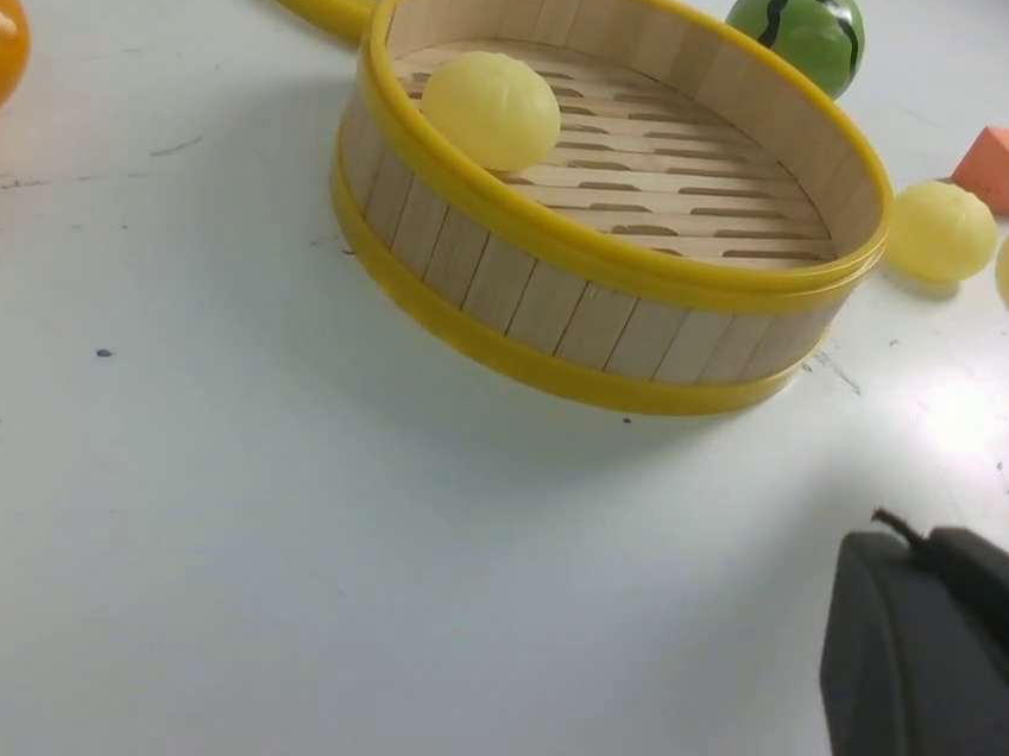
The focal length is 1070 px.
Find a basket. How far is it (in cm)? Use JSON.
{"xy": [639, 272], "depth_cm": 34.6}
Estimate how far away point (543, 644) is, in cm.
30.6
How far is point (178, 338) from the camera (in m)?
0.35
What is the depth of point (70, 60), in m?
0.44
